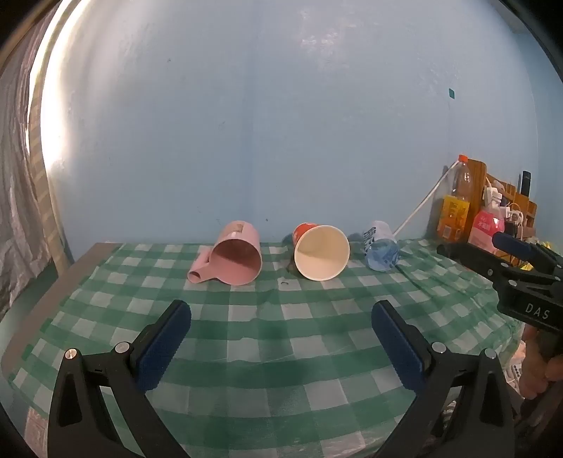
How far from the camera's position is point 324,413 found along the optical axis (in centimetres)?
13.4

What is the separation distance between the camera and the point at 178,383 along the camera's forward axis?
0.147 metres

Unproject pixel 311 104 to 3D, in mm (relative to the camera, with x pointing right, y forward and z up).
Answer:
(64, 370, 265)

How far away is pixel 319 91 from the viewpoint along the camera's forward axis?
0.361m

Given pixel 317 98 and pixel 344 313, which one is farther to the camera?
pixel 317 98

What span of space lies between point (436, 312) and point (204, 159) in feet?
1.578

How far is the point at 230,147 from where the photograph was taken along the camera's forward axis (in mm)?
378

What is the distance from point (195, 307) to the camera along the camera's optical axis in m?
0.250

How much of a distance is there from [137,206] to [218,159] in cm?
20.1

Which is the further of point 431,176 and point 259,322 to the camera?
point 431,176

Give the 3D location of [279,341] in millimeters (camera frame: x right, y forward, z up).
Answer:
(0, 215, -112)

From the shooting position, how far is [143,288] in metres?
0.265

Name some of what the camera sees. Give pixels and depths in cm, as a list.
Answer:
- label (384, 228): 39.3 cm
- green checked cloth (274, 338): 21.7 cm
- handle (201, 267): 29.2 cm

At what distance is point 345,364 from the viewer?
18.5 centimetres

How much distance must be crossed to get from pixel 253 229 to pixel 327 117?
0.893ft

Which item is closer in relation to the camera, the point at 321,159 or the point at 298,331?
the point at 298,331

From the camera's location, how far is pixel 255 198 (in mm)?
424

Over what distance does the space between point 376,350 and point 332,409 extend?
0.092 metres
